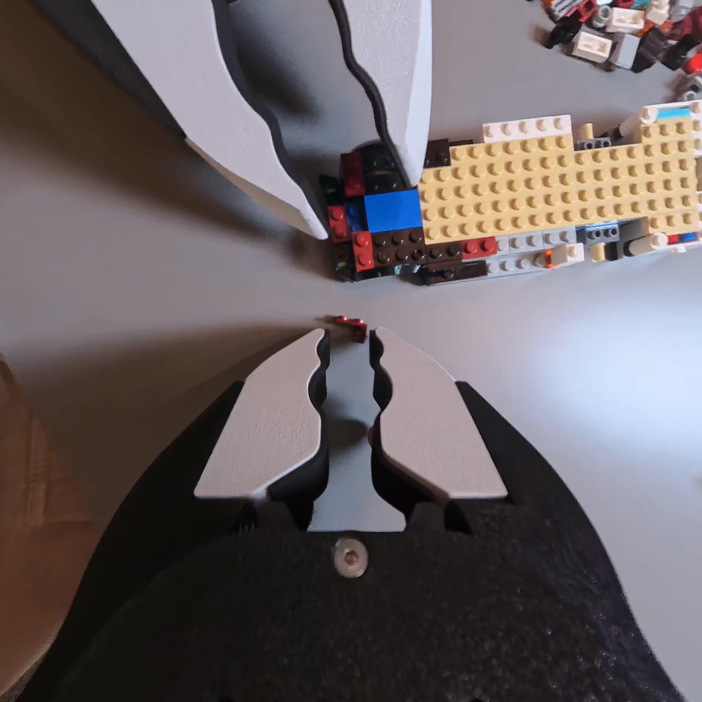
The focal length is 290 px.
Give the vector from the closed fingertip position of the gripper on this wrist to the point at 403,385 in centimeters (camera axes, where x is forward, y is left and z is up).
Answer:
(-5.1, -1.7, -1.9)

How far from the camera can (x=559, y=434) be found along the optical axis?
0.518ft

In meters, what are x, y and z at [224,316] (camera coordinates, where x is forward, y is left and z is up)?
(0.146, 0.063, 0.017)

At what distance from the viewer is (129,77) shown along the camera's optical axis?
0.264ft

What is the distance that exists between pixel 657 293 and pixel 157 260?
0.258m

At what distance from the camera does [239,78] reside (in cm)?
8.9

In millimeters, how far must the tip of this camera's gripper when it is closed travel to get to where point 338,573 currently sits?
106

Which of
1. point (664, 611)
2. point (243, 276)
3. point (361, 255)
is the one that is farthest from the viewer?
point (664, 611)

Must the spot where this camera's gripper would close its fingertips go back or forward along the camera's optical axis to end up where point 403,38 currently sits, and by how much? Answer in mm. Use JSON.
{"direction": "back", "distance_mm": 64}

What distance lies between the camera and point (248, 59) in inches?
5.50

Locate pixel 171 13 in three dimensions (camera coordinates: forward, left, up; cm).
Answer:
(7.3, 4.5, 8.4)

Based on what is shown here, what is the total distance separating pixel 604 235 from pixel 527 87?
0.276ft

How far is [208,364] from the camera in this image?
0.146 meters

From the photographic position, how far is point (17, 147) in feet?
0.445

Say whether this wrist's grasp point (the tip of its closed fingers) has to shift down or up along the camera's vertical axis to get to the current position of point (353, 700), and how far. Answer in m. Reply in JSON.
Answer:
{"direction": "down", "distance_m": 0.052}

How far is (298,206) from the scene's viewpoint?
0.107 metres

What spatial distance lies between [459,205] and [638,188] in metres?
0.082

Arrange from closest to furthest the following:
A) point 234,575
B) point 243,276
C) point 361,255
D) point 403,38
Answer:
point 234,575 → point 403,38 → point 361,255 → point 243,276

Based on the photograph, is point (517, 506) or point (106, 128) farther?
point (106, 128)

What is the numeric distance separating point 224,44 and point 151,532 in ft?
0.401

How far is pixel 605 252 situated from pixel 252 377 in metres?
0.182

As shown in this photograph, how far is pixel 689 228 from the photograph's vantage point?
136 mm

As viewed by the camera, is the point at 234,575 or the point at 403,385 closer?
the point at 234,575

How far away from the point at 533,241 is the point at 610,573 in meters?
0.127

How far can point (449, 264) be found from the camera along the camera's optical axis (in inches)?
5.19

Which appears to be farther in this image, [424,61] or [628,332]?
[628,332]

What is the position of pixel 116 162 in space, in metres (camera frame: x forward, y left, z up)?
(0.139, 0.110, 0.089)
